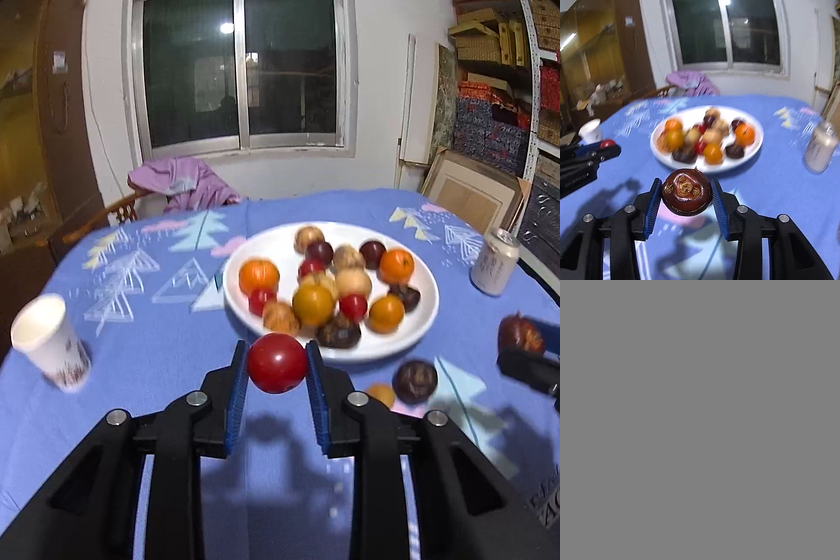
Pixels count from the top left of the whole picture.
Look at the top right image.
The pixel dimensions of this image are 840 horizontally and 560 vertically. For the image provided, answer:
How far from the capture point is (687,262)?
138mm

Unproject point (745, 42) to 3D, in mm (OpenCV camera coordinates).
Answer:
(463, -941, 1111)

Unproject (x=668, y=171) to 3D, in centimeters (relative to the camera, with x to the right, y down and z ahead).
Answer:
(-6.3, 6.2, 28.0)

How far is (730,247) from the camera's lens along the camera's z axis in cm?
15.2

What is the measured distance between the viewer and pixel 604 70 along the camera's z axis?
1.162 meters

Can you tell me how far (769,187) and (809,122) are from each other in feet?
1.023

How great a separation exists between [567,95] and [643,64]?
1.270 metres

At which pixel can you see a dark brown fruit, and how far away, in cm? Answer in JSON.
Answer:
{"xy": [686, 193], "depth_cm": 10.5}

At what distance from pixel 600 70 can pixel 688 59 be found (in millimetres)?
979

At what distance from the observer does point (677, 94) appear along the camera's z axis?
1440 millimetres

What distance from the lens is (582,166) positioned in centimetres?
10.1

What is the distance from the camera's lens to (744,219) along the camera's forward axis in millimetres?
67

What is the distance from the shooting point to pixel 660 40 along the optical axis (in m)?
1.158

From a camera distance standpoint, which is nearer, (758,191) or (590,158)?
(590,158)

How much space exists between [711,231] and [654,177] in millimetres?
152

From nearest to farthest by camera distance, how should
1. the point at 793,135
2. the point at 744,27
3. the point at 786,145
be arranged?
1. the point at 786,145
2. the point at 793,135
3. the point at 744,27

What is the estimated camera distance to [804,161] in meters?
0.259

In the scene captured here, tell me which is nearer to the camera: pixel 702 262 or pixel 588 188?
pixel 702 262
